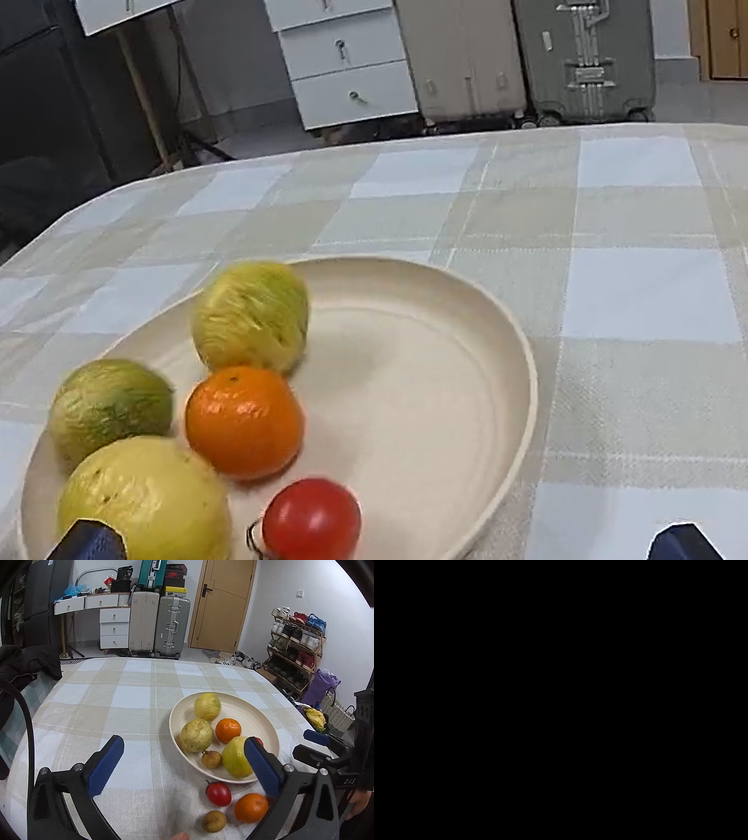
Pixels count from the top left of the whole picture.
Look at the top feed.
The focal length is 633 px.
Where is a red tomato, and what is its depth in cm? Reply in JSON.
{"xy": [313, 527], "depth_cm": 18.6}
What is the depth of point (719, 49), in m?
2.29
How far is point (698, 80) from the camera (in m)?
2.33
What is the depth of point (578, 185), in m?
0.38
